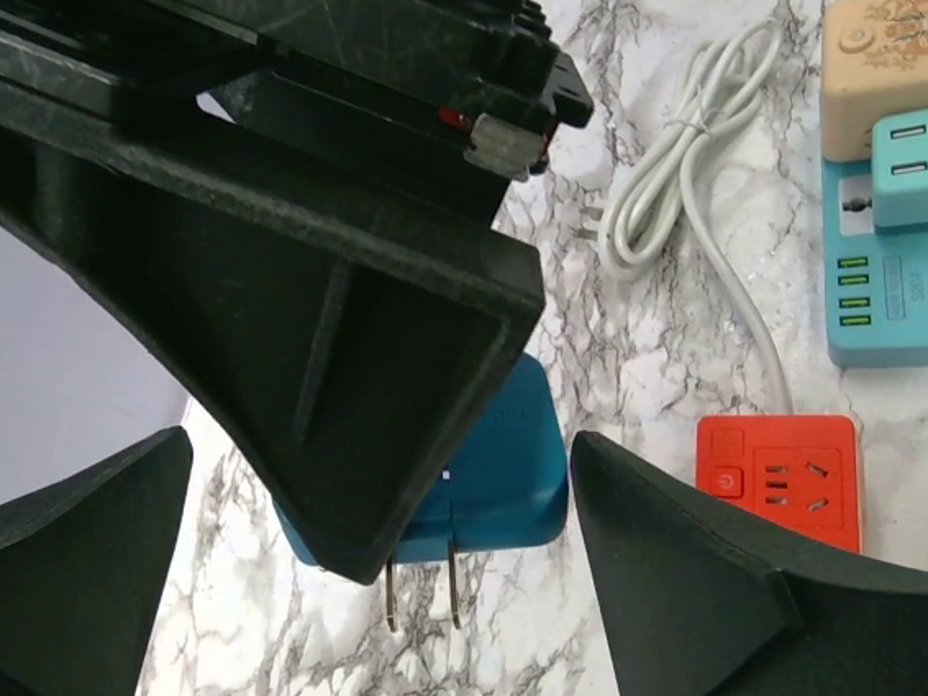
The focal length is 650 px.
Shifting the orange power strip located at (x=787, y=468) onto where the teal plug located at (x=900, y=135) is means going, along the camera's axes, 3 in to the right, 6 in up and 1 in forward.
With respect to the teal power strip located at (x=874, y=271), the fingertips show up on the left side of the frame.
